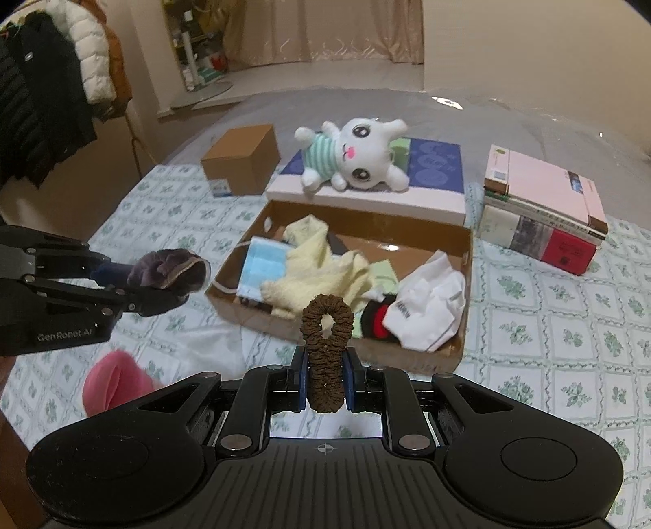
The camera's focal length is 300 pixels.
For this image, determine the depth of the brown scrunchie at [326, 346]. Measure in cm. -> 13.0 cm
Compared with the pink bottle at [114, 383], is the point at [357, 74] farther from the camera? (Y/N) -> Y
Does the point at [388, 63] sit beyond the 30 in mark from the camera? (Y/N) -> Y
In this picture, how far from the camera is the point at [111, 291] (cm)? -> 15.3 cm
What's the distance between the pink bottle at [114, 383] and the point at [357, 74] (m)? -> 1.629 m
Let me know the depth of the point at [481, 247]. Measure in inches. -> 18.4 in
